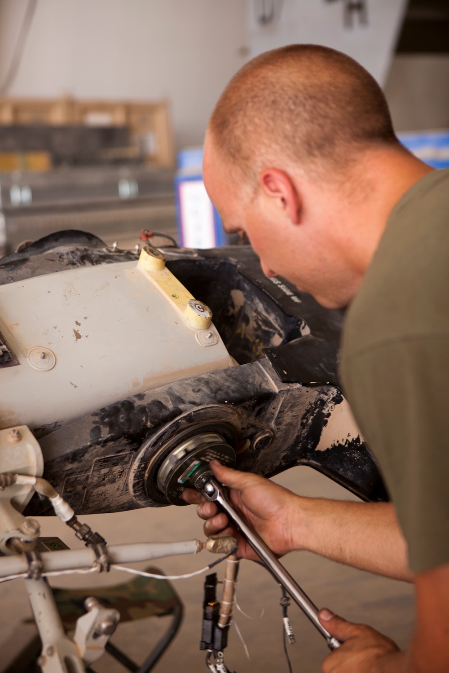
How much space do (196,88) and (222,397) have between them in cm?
502

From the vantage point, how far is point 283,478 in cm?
232

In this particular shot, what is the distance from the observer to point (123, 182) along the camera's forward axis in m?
4.05

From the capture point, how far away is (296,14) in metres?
3.88

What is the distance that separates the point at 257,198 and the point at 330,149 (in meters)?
0.12

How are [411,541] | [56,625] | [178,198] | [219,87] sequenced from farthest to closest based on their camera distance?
[219,87] > [178,198] > [56,625] > [411,541]

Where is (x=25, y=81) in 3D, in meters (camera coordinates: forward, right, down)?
(4.60, -1.58, -2.02)

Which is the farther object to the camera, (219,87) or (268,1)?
(219,87)

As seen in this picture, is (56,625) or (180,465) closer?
(56,625)

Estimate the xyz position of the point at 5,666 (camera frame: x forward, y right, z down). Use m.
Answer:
(1.37, -0.52, 0.78)

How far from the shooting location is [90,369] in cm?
89

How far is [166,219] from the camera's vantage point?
414 cm

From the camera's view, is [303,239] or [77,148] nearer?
[303,239]

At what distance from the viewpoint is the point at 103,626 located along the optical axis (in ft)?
2.43

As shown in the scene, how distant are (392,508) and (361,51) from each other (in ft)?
11.3

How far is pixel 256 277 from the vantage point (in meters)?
1.18

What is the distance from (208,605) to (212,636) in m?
0.04

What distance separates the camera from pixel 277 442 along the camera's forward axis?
3.35ft

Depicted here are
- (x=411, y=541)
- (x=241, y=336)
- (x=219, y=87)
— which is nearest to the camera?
(x=411, y=541)

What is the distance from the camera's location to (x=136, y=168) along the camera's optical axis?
4.18m

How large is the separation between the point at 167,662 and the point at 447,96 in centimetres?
614

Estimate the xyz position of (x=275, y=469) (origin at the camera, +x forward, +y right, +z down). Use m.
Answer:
(1.11, 0.10, 0.25)

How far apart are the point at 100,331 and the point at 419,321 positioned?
53 centimetres
